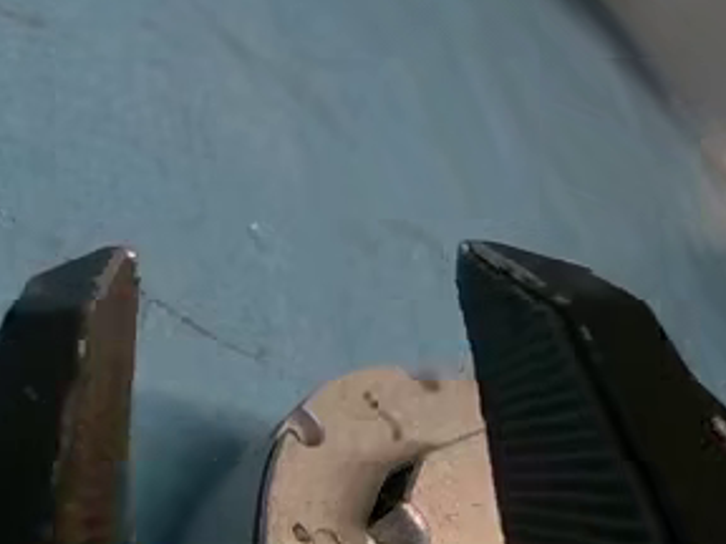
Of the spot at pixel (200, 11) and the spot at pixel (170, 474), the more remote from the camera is the spot at pixel (200, 11).
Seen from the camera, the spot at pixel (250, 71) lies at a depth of 25 centimetres.
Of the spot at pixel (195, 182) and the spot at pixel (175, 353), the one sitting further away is the spot at pixel (195, 182).
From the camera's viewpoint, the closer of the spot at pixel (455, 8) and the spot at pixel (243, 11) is the spot at pixel (243, 11).
